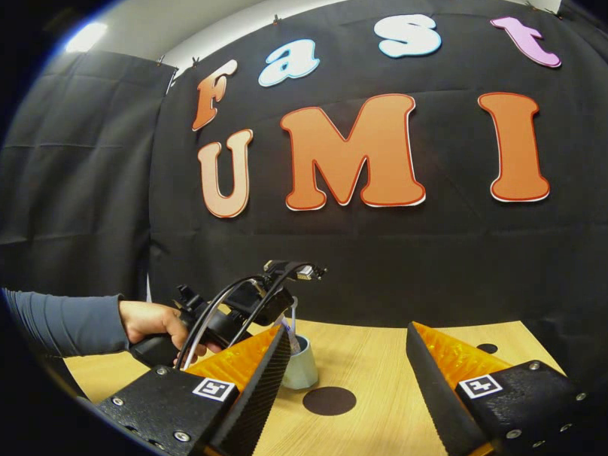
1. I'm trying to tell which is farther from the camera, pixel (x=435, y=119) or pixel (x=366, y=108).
pixel (x=366, y=108)
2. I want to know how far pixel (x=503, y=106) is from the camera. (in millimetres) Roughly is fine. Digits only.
332
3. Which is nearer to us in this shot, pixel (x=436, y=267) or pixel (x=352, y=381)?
pixel (x=352, y=381)
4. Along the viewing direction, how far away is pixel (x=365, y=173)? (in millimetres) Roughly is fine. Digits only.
538
